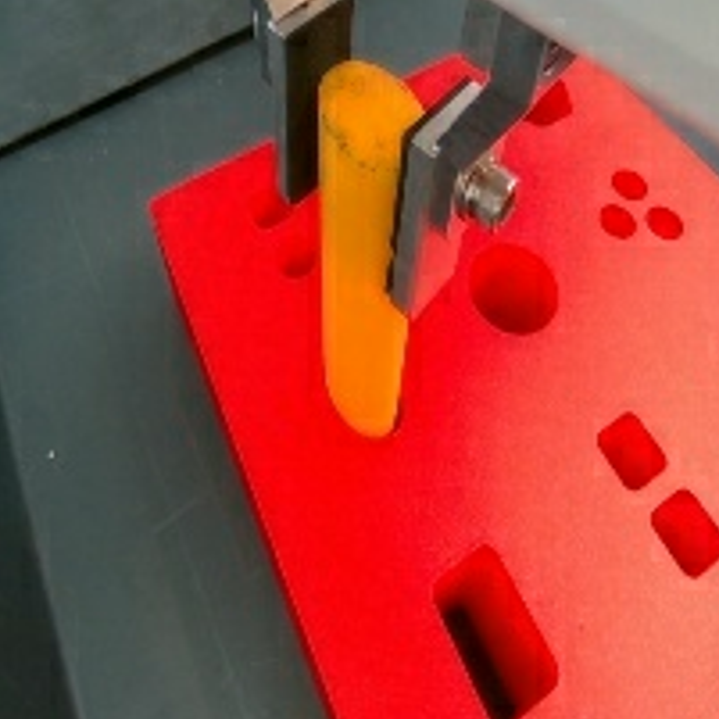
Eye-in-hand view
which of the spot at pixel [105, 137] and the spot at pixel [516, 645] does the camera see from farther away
the spot at pixel [105, 137]
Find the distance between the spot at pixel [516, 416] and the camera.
about 20.6 cm
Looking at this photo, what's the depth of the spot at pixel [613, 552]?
about 18.6 cm
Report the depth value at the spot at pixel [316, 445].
about 19.9 cm
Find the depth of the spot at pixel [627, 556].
about 18.5 cm
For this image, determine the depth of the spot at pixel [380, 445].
about 20.0 cm
